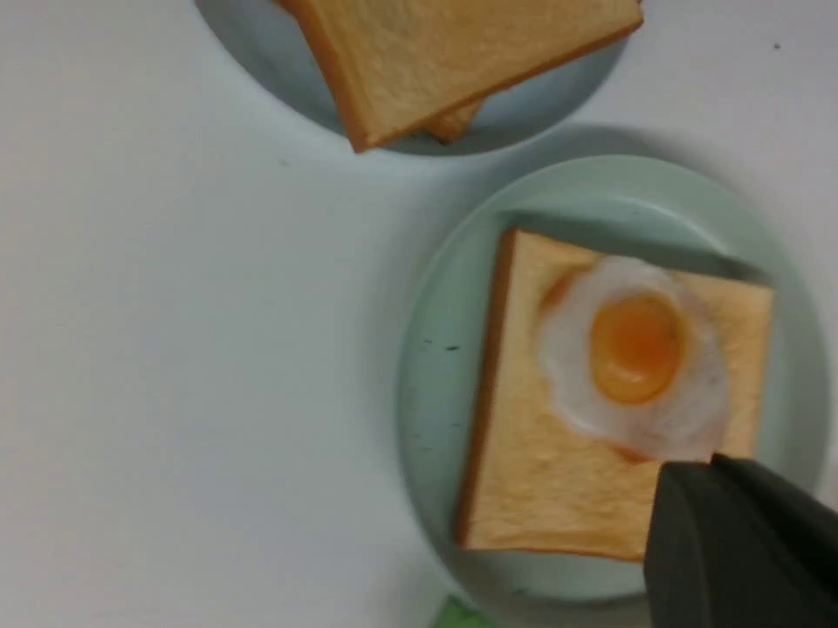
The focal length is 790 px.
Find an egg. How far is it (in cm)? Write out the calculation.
Pixel: (628, 341)
Endpoints: (633, 258), (633, 456)
Size in the image = 456 - 258 = 198 px
True size ≈ 7.5 cm
Depth = focal length × true size / size in the image = 790 × 7.5 / 198 = 29.9 cm
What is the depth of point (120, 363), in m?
0.262
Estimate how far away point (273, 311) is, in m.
0.280
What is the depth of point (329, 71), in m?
0.252
